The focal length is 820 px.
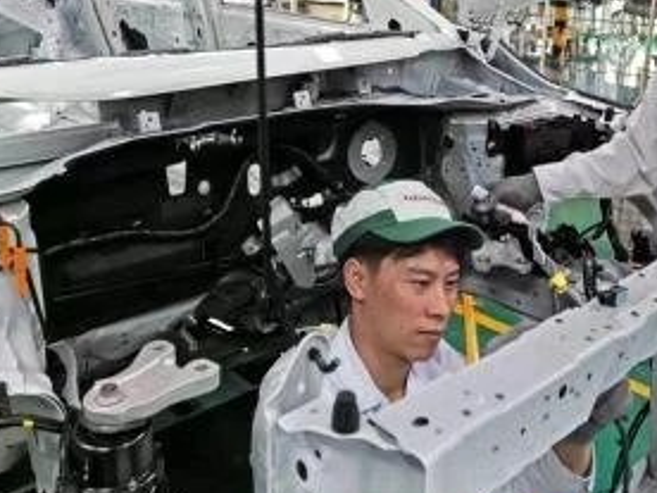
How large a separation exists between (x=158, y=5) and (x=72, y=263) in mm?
2516

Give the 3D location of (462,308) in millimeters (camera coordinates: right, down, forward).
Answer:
(470, 210, 2887)

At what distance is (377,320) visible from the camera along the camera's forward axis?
4.86ft

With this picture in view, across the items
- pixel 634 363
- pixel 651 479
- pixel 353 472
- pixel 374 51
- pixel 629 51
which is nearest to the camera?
pixel 353 472

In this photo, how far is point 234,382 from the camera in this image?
89.6 inches

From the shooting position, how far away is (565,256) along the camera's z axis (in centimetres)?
230

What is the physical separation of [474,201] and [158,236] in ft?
2.82

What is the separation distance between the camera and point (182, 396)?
1488 mm

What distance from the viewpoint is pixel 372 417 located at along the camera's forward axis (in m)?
0.92

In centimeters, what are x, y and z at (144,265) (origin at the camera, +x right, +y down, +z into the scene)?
(-50, 5, 225)

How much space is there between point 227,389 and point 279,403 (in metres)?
1.12

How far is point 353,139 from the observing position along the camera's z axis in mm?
2590

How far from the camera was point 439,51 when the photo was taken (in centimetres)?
292

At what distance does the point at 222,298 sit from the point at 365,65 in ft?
2.93

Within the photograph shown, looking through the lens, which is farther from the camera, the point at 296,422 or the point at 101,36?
the point at 101,36

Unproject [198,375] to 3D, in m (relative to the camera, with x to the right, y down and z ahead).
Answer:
(-0.24, 0.24, 1.58)

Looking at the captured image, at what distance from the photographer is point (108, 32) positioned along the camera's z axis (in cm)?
453

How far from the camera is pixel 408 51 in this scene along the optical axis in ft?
9.05

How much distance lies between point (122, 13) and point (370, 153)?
251 centimetres

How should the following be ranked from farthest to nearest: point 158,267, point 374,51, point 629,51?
point 629,51
point 374,51
point 158,267

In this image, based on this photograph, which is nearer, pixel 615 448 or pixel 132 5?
pixel 615 448

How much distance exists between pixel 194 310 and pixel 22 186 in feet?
2.51

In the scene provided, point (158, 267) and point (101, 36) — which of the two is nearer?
point (158, 267)
